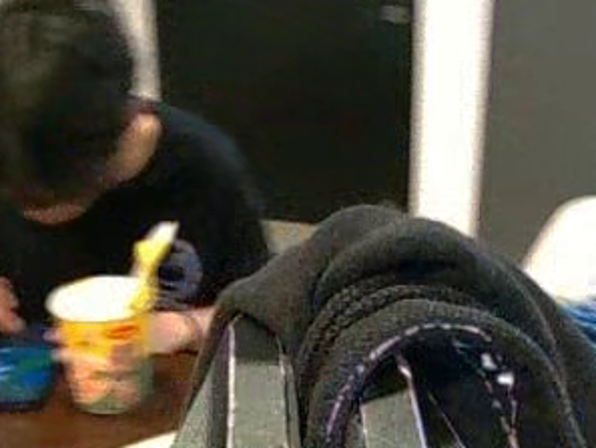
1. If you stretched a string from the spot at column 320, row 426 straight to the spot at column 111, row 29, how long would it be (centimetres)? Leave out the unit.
75.5
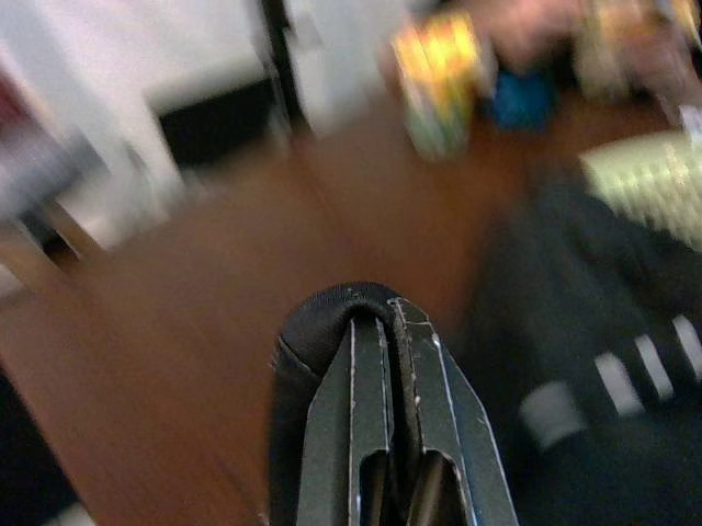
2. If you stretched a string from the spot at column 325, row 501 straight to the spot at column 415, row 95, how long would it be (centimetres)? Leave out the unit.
52.1
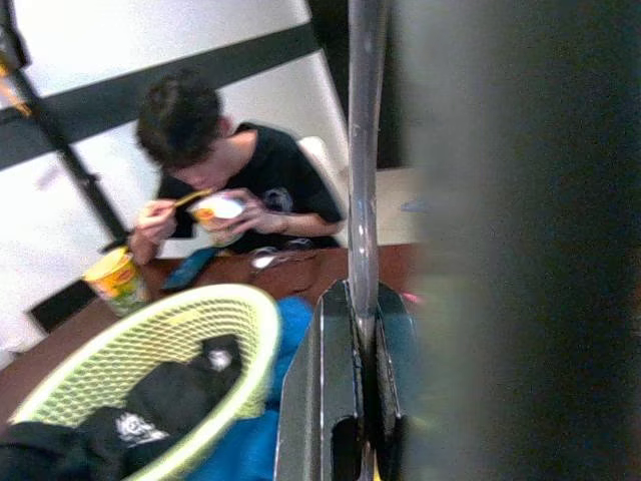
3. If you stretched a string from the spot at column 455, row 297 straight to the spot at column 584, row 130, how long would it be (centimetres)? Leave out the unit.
3.6
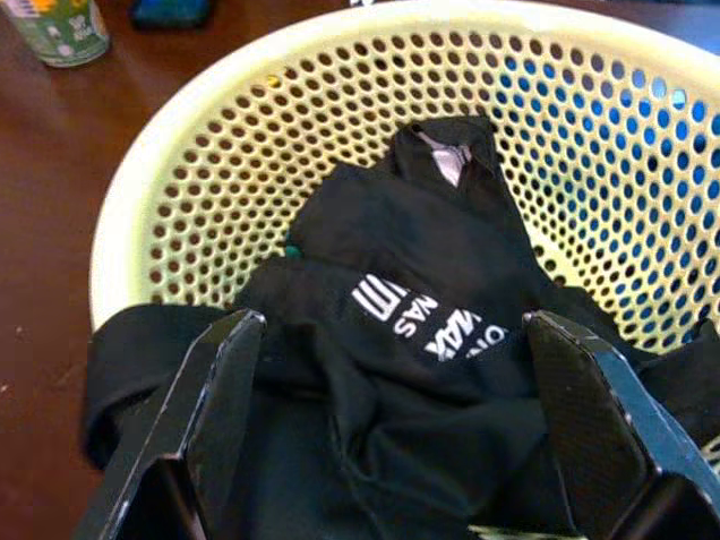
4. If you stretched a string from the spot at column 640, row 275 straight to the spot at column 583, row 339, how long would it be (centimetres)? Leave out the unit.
20.0
